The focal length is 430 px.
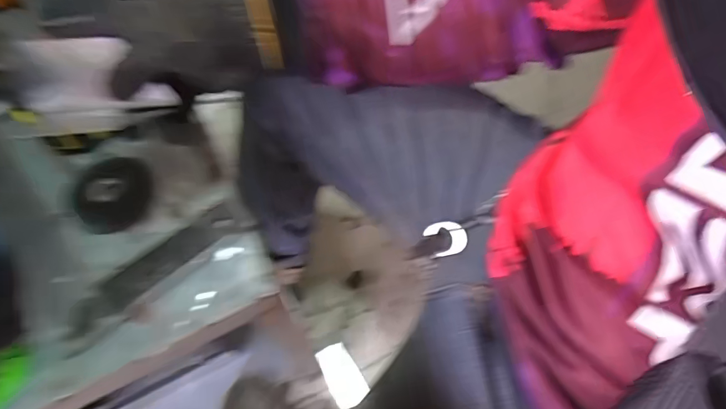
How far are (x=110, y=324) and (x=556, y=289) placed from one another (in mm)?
360

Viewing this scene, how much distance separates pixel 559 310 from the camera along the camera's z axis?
0.972ft

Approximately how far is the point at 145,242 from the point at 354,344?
571 mm

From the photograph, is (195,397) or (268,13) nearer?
(268,13)

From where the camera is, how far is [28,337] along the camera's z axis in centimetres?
37.5

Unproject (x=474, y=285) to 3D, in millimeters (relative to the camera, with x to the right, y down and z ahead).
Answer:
(99, 72, 385)

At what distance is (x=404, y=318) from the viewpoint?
91.9cm

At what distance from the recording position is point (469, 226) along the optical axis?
40.6cm

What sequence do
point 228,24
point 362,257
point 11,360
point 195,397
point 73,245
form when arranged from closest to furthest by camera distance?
point 228,24 → point 11,360 → point 73,245 → point 195,397 → point 362,257

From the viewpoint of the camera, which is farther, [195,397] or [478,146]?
[195,397]

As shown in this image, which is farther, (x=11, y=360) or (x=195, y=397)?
(x=195, y=397)

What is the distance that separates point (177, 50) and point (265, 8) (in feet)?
0.237

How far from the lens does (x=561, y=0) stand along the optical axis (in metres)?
0.301

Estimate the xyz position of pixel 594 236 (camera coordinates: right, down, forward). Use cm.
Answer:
(15.4, 2.1, 28.8)

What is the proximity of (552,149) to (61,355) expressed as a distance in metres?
0.444

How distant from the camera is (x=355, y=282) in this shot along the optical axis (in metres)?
0.959

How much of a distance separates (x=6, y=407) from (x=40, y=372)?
3.3 cm

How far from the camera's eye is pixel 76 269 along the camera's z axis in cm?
40.7

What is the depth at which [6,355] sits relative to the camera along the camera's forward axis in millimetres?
367

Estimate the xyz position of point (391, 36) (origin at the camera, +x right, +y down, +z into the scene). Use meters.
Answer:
(0.023, -0.135, 0.350)

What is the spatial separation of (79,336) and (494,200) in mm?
383

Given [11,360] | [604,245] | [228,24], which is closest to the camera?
[604,245]

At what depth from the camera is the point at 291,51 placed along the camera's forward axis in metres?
0.345
